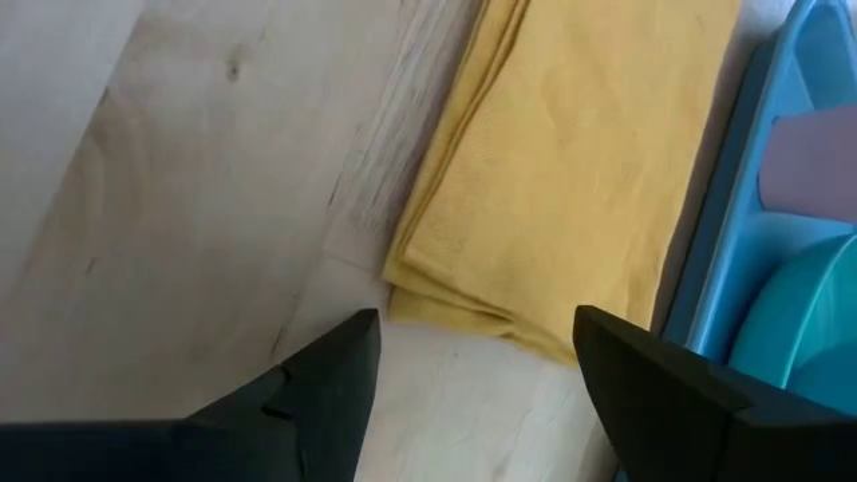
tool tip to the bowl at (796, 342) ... 7.4 inches
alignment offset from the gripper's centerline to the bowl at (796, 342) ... 6.3 inches to the right, 2.2 inches down
